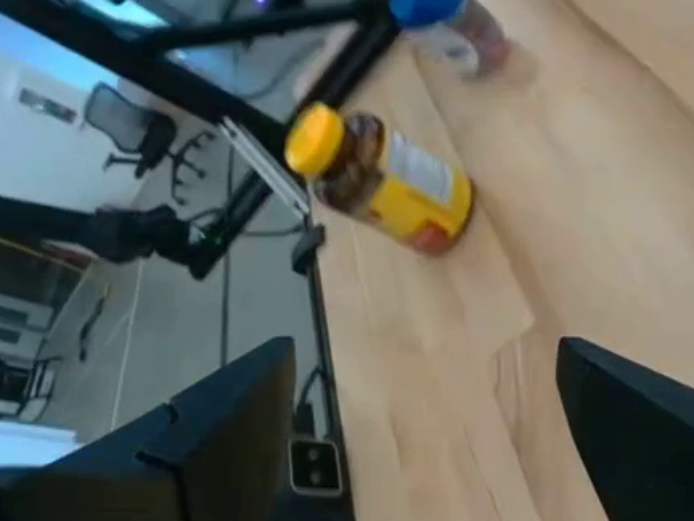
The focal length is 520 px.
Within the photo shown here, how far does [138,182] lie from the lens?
206.57 inches

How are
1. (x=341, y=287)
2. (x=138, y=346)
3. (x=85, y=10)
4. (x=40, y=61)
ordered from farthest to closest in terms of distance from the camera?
1. (x=40, y=61)
2. (x=138, y=346)
3. (x=85, y=10)
4. (x=341, y=287)

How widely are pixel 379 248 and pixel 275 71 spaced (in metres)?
0.381

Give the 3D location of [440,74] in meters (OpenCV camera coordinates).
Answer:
(0.091, -0.179, 0.499)

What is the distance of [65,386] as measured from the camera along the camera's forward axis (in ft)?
18.428

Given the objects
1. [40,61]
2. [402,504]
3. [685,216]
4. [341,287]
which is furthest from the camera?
[40,61]

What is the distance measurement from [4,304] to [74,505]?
18.902 ft

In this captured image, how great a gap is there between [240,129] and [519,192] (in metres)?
0.394

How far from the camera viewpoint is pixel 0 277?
495.5 cm

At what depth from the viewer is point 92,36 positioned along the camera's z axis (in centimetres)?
55.8

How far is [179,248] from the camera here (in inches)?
31.42

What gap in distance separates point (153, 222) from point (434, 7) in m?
0.527

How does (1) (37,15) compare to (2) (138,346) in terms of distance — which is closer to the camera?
(1) (37,15)

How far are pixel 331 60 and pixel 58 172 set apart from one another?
198.59 inches

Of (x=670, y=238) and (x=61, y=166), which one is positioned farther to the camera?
(x=61, y=166)

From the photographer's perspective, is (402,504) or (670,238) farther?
(402,504)

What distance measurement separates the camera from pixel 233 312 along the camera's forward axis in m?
2.840

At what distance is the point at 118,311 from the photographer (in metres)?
4.983

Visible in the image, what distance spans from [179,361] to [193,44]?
2.958m

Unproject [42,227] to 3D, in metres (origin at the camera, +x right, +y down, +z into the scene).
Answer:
(-0.400, -0.043, 0.713)

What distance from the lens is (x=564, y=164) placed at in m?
0.339

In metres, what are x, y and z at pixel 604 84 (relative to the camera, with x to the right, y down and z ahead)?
(0.172, -0.117, 0.335)

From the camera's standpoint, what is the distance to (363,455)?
0.400 metres
